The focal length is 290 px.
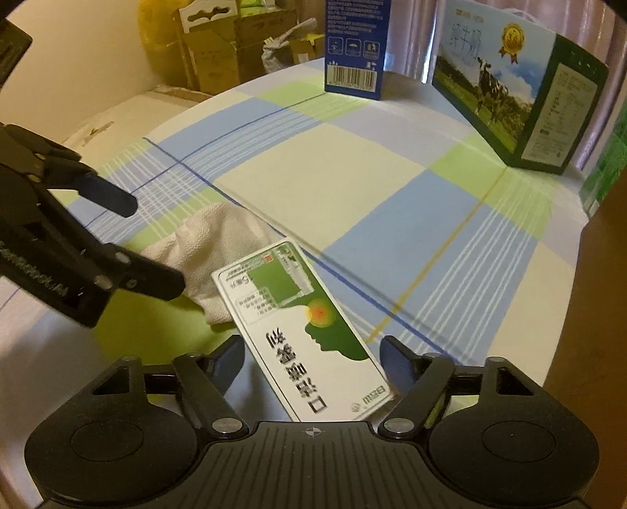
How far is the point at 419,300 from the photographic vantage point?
0.205m

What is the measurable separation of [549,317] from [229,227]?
26.9 cm

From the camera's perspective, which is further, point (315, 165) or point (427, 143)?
point (427, 143)

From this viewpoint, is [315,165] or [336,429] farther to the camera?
[315,165]

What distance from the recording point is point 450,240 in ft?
0.775

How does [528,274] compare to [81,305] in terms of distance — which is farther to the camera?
[528,274]

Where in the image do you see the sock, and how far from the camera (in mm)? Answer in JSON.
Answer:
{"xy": [211, 250], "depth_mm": 176}

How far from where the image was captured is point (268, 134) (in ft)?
1.089

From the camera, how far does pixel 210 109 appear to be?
1.257ft

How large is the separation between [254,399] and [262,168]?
0.224 m

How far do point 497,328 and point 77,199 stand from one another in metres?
0.474

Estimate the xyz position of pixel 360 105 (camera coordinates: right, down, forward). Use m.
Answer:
(0.070, -0.244, 0.378)

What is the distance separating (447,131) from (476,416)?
0.398m

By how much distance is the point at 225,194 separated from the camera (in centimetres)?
27.0

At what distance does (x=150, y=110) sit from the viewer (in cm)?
103.6

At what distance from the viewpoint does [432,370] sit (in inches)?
3.26

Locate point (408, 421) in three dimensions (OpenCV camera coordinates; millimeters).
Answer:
(22, 35, 59)

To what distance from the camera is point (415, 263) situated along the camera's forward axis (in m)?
0.223

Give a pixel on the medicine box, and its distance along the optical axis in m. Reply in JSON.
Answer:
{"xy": [309, 333], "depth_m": 0.153}
